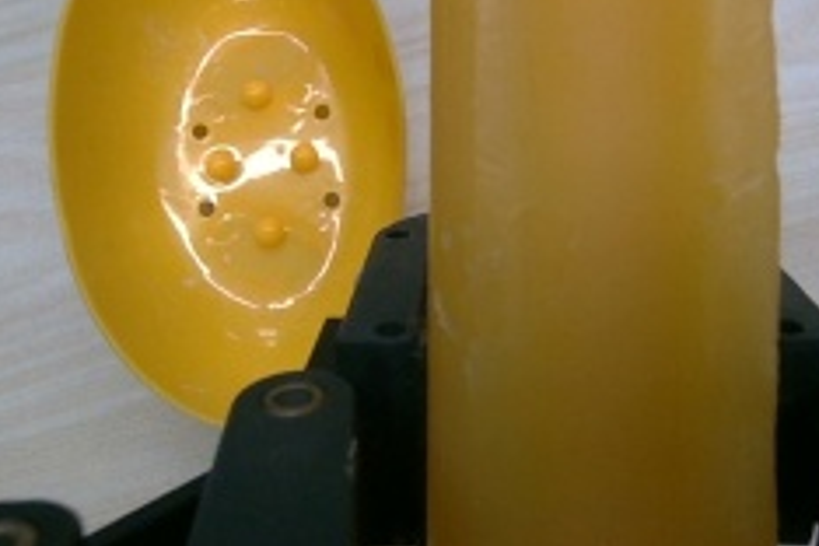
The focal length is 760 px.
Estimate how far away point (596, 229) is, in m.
0.065
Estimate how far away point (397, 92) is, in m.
0.169
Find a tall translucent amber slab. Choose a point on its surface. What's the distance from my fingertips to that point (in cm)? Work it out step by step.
Where the fingertips would meet: pixel (558, 271), depth: about 11.4 cm
Tall translucent amber slab: pixel (603, 64), depth: about 6.4 cm
Ahead = object depth - fingertip depth = 6.4 - 11.4 = -5.0 cm
Right of the fingertips: about 0.0 cm
Down from the fingertips: about -2.1 cm
Straight-line distance = sqrt(ahead^2 + right^2 + down^2) = sqrt((-5.0)^2 + 0.0^2 + (-2.1)^2) = 5.4 cm
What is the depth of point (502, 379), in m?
0.067
